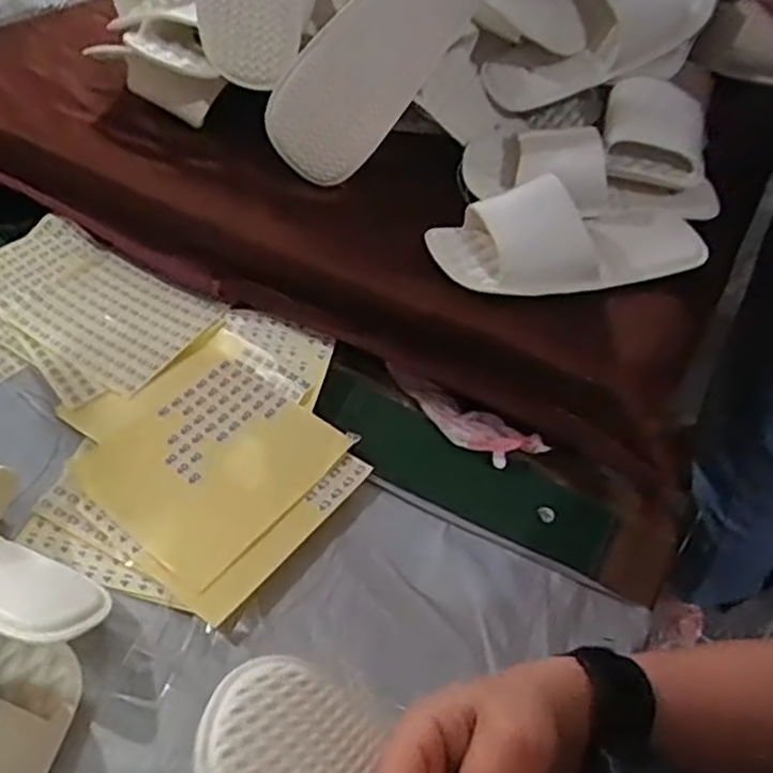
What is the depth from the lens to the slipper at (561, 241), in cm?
59.2
